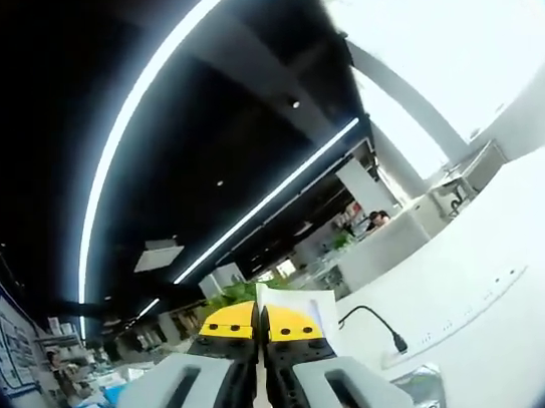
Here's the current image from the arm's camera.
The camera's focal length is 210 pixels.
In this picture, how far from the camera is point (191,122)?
~214.2 centimetres.
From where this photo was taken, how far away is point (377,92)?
~245.8 centimetres.
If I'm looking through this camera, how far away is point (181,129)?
~213.8 centimetres.
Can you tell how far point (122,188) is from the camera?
~224.1 centimetres.
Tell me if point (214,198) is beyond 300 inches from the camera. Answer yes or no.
No.
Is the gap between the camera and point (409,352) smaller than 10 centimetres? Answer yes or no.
No.
